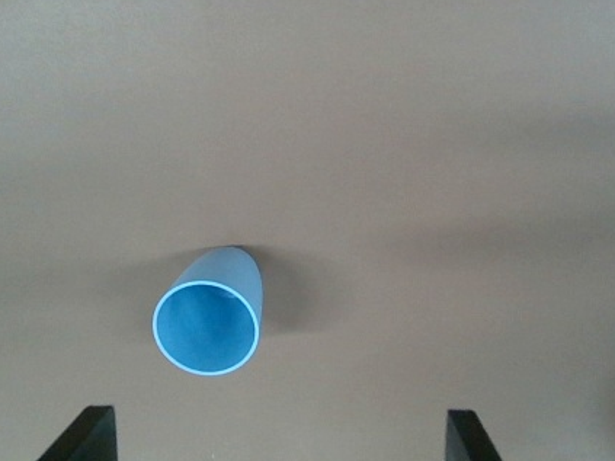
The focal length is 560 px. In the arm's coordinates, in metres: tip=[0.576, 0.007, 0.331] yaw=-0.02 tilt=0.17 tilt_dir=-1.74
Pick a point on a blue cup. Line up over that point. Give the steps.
Blue cup: at (208, 313)
Spot straight below the gripper: (316, 177)
Offset right in the image ≈ -0.096 m
Offset up in the image ≈ -0.114 m
Image right, in the arm's axes = (cos(yaw), sin(yaw)) = (cos(-0.02), sin(-0.02)) = (1.000, -0.020)
Image up, in the arm's axes = (-sin(yaw), cos(yaw)) = (0.020, 1.000)
Move = offset right × image right + offset up × image up = -0.096 × (1.000, -0.020) + (-0.114) × (0.020, 1.000) = (-0.098, -0.112) m
Goal = tip + move = (0.576, 0.007) + (-0.098, -0.112) = (0.478, -0.105) m
Length of the move = √((-0.098)² + (-0.112)²) = 0.149 m
Already lined up (within 0.02 m)? 0.149 ≥ 0.02, so no
